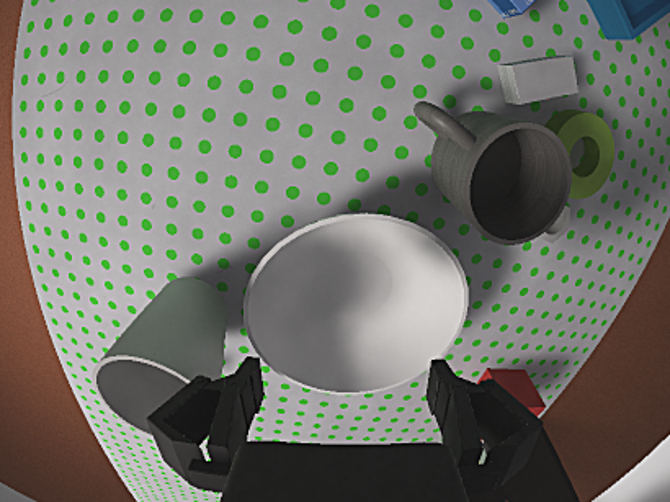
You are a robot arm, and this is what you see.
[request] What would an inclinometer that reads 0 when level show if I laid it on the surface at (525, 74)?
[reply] 0°.
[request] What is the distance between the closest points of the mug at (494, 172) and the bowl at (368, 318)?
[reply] 19 millimetres.
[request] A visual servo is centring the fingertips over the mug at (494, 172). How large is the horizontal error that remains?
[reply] 131 millimetres.
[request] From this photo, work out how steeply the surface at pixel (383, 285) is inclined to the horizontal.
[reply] 0°.
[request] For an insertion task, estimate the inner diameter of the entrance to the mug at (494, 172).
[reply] 65 millimetres.
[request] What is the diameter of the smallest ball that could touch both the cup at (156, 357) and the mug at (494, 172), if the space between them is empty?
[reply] 173 millimetres.
